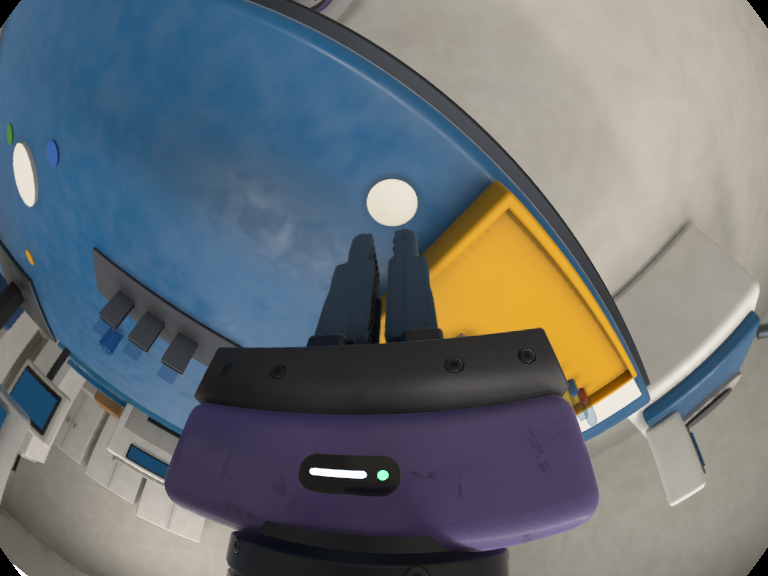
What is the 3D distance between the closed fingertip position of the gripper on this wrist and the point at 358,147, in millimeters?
96

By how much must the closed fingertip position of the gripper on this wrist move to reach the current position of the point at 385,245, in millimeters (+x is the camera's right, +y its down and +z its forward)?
(0, -18, 88)

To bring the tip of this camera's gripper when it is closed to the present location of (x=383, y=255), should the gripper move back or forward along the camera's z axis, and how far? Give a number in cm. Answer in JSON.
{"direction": "forward", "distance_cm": 9.5}

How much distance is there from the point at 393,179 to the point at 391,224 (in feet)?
0.126

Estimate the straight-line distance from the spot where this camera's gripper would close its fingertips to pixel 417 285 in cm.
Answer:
5.5

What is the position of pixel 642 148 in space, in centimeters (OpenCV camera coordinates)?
(122.5, -66.1, 79.6)

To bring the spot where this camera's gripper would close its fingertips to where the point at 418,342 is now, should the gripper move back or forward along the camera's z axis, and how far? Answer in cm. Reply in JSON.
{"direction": "back", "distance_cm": 8.5}

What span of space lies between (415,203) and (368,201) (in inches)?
1.46

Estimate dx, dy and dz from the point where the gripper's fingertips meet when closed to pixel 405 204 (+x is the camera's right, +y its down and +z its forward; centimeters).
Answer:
(1.5, -4.7, 6.1)

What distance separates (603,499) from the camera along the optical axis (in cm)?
299.4

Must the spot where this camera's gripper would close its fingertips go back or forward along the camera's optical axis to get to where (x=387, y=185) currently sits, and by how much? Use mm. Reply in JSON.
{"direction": "forward", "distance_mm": 52}

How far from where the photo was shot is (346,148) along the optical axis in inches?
7.49

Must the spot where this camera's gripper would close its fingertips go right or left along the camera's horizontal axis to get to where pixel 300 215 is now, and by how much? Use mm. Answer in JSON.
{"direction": "left", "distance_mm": 73}

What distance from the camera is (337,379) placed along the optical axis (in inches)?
2.43

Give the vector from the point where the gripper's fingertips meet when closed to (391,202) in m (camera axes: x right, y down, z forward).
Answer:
(0.004, -0.048, 0.060)

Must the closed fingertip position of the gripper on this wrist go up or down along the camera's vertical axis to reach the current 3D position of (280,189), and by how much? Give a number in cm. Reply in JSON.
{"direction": "up", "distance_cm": 6.3}

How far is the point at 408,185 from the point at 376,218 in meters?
0.038

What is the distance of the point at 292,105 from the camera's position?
16.9cm

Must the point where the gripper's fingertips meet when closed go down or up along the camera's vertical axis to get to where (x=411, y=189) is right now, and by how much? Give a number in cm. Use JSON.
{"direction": "up", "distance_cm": 5.7}

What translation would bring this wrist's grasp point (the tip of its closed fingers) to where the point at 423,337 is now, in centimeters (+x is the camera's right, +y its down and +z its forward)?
(1.0, 3.3, -7.3)
